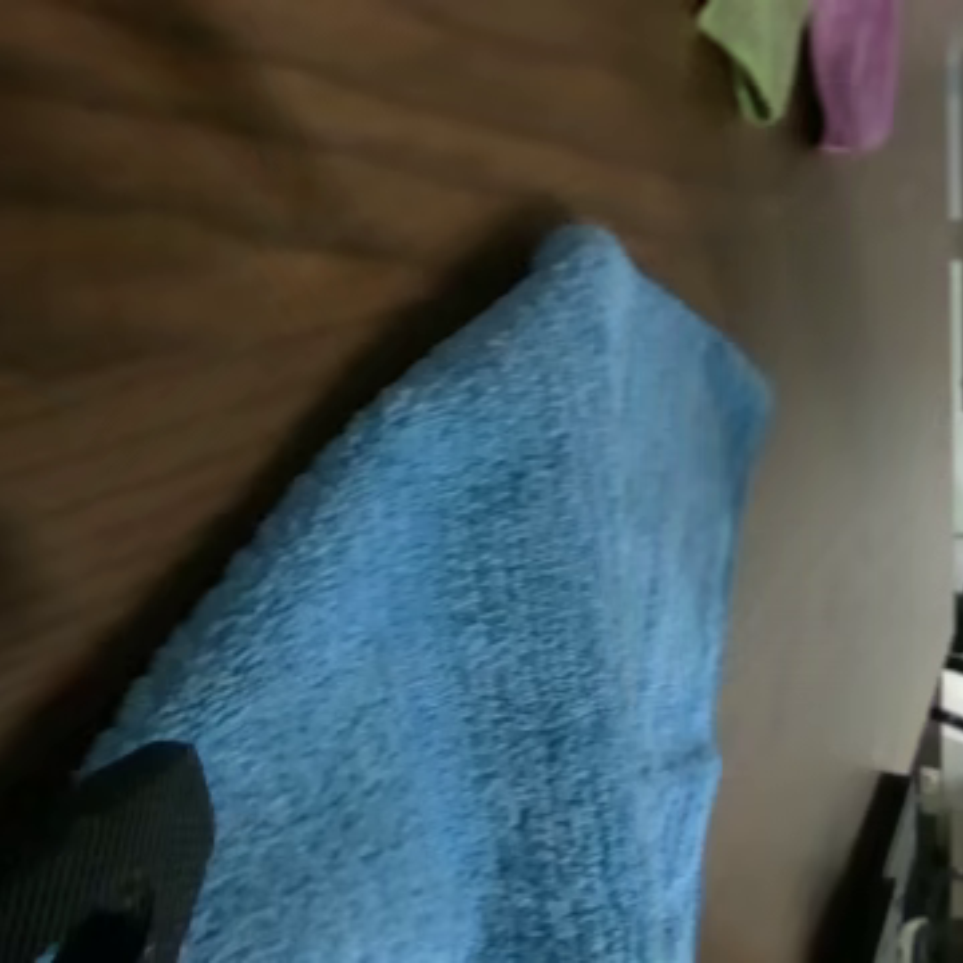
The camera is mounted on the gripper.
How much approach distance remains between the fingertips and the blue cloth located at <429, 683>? 60 mm.
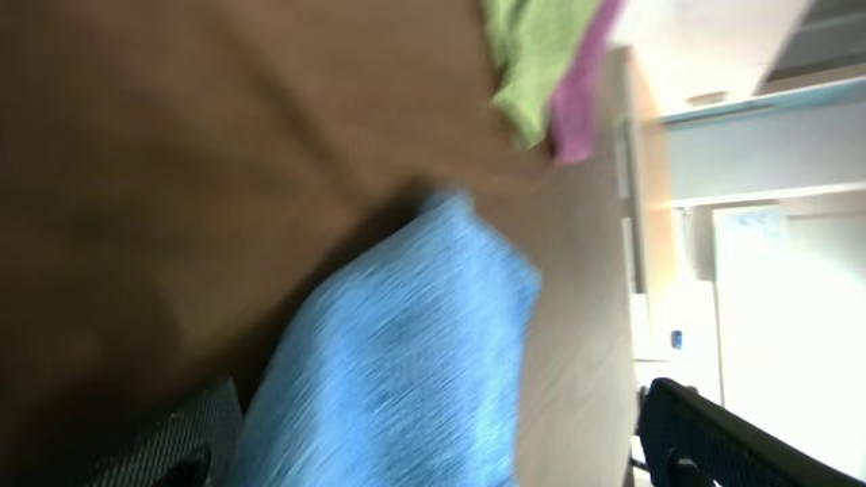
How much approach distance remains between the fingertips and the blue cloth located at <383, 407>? 42 mm.
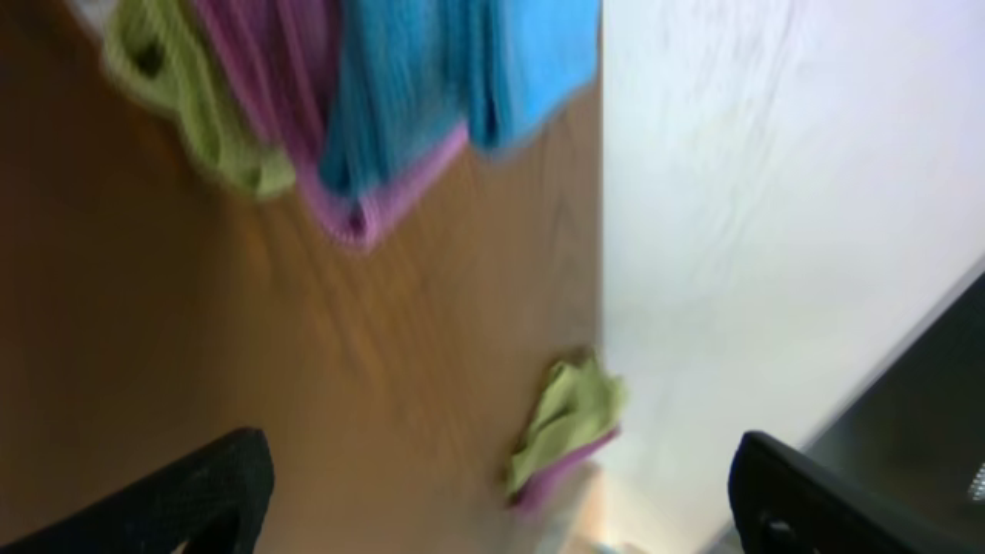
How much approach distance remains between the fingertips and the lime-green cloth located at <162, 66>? 74 mm.
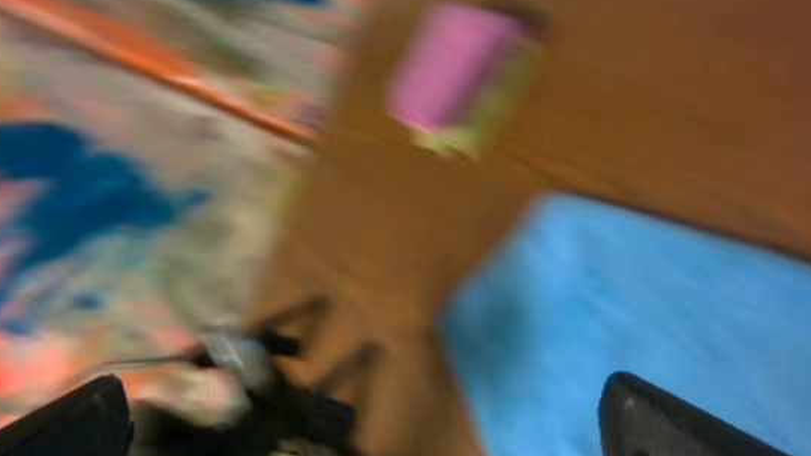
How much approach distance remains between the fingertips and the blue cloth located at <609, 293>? 267 mm.
